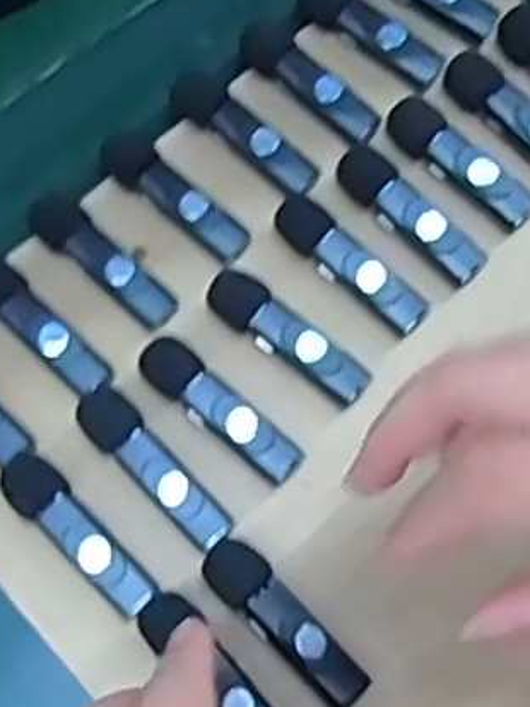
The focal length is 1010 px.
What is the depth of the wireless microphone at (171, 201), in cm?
37.3
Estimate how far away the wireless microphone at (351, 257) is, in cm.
36.7
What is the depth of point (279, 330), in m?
0.351
